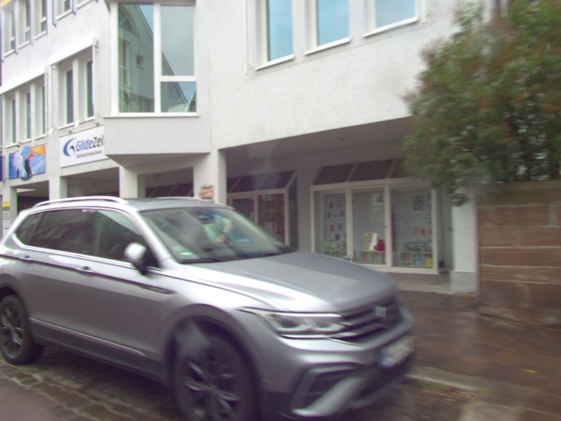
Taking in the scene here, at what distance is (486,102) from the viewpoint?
572 cm

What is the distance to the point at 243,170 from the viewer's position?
13.9m

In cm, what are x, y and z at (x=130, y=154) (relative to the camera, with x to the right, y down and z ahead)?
(-343, -124, 1070)

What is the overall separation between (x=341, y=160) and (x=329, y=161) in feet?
1.02

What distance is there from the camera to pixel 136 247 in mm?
3390

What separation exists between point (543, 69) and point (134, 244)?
457cm

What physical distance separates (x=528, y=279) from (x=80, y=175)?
1254 centimetres

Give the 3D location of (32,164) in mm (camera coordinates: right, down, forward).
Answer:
(-9006, -1607, 16700)

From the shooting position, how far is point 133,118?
10.7 m

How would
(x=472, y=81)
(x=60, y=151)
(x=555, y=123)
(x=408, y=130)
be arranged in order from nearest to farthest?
1. (x=555, y=123)
2. (x=472, y=81)
3. (x=408, y=130)
4. (x=60, y=151)

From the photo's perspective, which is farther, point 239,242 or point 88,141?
point 88,141

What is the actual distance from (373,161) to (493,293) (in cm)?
599

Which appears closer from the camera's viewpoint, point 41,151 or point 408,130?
point 408,130

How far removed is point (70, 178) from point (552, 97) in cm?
1362

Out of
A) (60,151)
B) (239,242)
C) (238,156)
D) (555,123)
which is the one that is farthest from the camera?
(60,151)

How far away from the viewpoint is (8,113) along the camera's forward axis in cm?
1827

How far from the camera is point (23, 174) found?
17.1 m

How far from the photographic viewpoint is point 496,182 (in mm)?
6554

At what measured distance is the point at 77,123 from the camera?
43.4 feet

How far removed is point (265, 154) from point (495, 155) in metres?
6.55

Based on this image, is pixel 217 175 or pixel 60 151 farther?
pixel 60 151

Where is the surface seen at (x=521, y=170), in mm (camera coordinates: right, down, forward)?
(3053, -494, 6444)

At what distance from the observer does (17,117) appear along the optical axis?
17.5 meters
